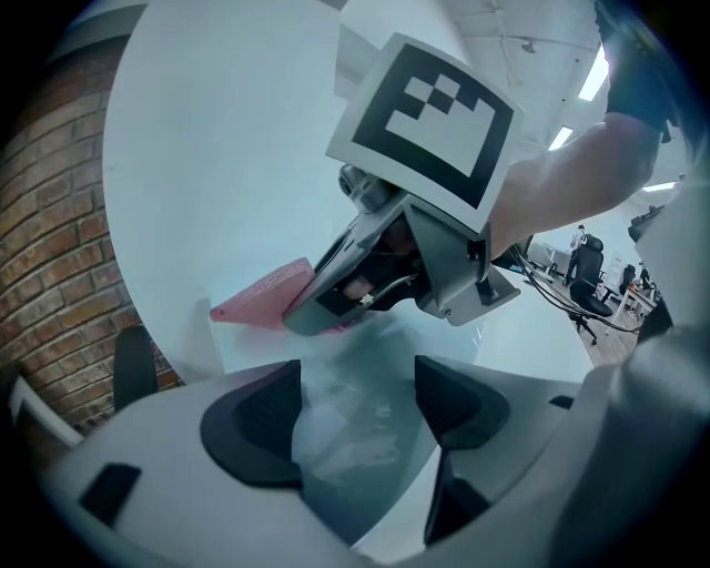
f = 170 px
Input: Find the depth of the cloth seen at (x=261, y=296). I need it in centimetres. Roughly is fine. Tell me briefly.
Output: Estimated at 13 cm.
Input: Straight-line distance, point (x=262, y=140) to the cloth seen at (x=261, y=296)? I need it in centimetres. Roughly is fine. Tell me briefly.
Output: Close to 28 cm.
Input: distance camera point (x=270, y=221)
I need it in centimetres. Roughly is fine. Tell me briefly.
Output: Looks like 28 cm.
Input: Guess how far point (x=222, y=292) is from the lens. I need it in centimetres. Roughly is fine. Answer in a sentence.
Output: The camera is 26 cm from point (x=222, y=292).
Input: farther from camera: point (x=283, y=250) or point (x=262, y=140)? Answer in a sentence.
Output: Point (x=283, y=250) is the farther one.
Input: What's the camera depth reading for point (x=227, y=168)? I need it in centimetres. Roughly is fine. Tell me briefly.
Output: 20 cm.
